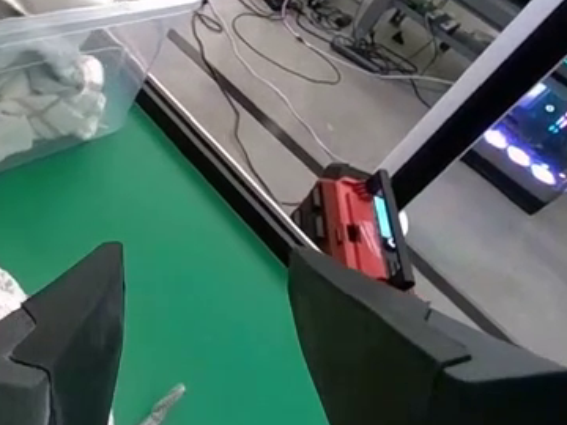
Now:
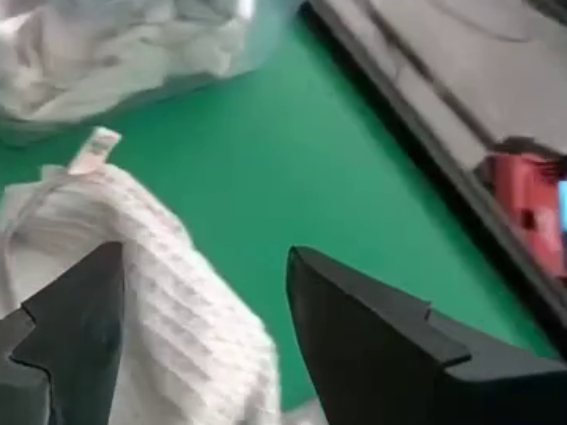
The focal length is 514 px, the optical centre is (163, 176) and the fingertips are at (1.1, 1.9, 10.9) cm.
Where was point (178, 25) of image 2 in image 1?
[34, 99]
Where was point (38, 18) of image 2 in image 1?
out of view
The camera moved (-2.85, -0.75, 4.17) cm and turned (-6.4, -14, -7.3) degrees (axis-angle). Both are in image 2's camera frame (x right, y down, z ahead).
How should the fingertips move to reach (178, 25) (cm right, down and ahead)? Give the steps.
Match in image 1: (34, 99)
Lens distortion: small
Without the rotation = (34, 99) rotated by (6.4, 14, 7.3) degrees = (175, 34)
Parallax in y = 34 - 25 = 9 px, too small to triangulate
Estimated depth: about 28.0 cm
Right of the camera = (x - centre x) * depth / focal length = (178 - 163) * 28.0 / 514 = 0.8 cm
Down from the camera = (y - centre y) * depth / focal length = (25 - 176) * 28.0 / 514 = -8.2 cm
Offset = (right, down, depth) - fingertips = (0.8, -8.2, 28.0) - (1.1, 1.9, 10.9) = (-0.3, -10.1, 17.1) cm
Is that point where the fingertips would close? no
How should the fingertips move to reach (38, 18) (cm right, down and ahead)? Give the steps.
Match in image 1: out of view, so can't triangulate
Estimated depth: about 23.3 cm
Right of the camera = (x - centre x) * depth / focal length = (38 - 163) * 23.3 / 514 = -5.7 cm
Down from the camera = (y - centre y) * depth / focal length = (18 - 176) * 23.3 / 514 = -7.2 cm
Offset = (right, down, depth) - fingertips = (-5.7, -7.2, 23.3) - (1.1, 1.9, 10.9) = (-6.8, -9.1, 12.4) cm
Is that point where the fingertips would close? no
